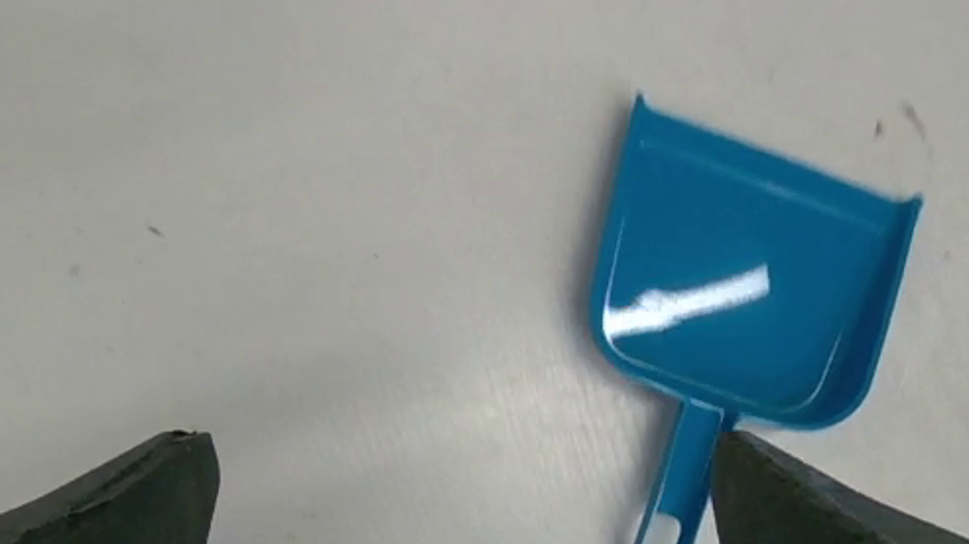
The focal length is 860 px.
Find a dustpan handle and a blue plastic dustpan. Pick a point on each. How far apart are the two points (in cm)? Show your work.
Dustpan handle: at (680, 495), depth ≈ 33.4 cm
Blue plastic dustpan: at (749, 267), depth ≈ 34.6 cm
Difference in the image plane ≈ 9.5 cm
Depth difference = 34.6 - 33.4 = 1.2 cm
Distance = sqrt(difference in the image plane^2 + depth difference^2) = sqrt(9.5^2 + 1.2^2) = 9.6 cm
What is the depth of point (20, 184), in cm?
34.0
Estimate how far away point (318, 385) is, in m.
0.337
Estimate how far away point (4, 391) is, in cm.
33.3
